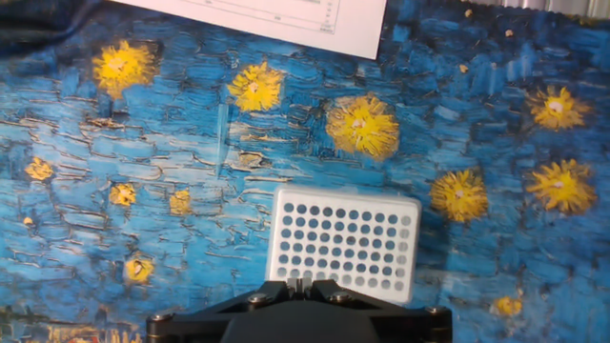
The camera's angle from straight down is 3 degrees.
